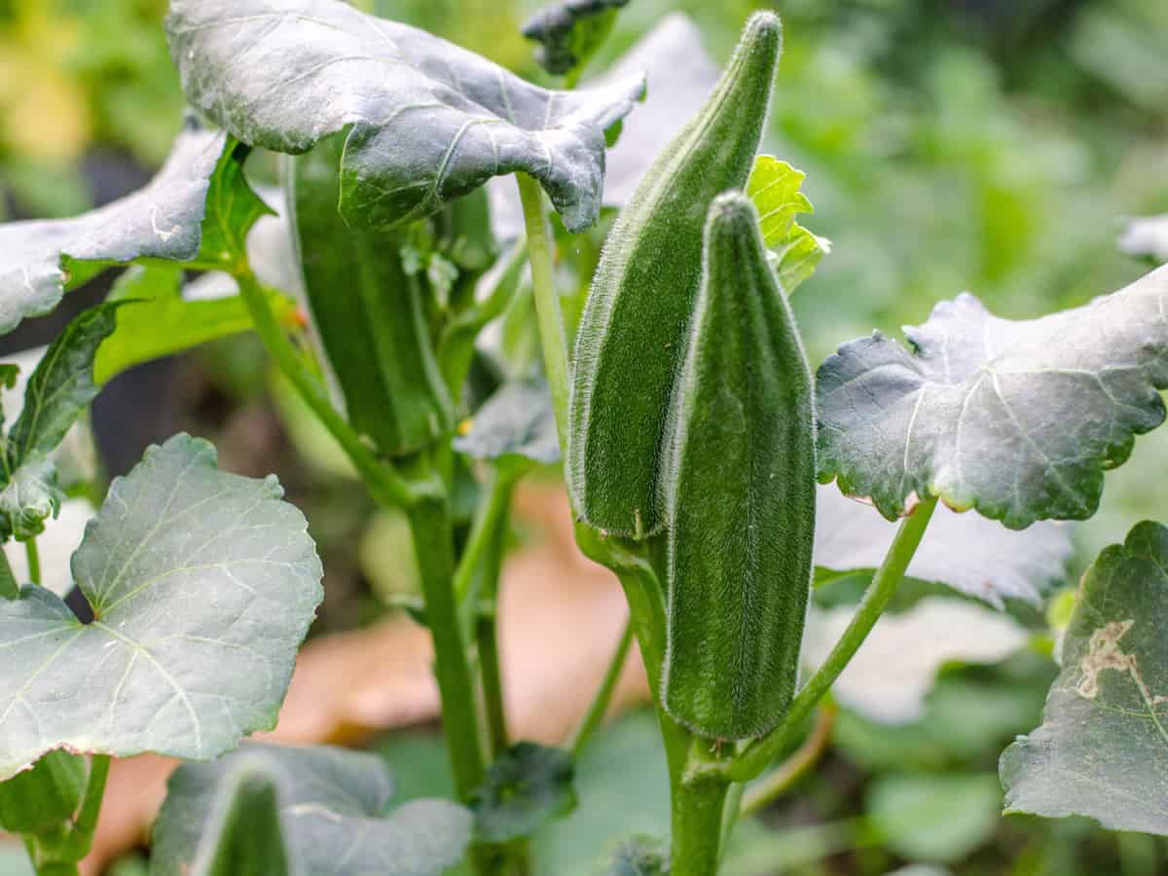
Which object has the greater depth, the dusty gray leaf seen at (946,549) or the okra plant stem seen at (842,646)?
(A) the okra plant stem (B) the dusty gray leaf

B

Determine the physical width of the ridged okra pod seen at (737,492).
(A) 1 cm (B) 2 cm (C) 3 cm

C

What is the true length of the okra plant stem seen at (842,646), not its size in pixels?
(A) 4 cm (B) 8 cm

B

Figure out the length of the ridged okra pod seen at (737,492).
(A) 12 cm (B) 20 cm (C) 8 cm (D) 5 cm

A

how far away is the ridged okra pod seen at (737,492) from the camera in this shot
(A) 9 cm (B) 20 cm (C) 43 cm (D) 4 cm

C

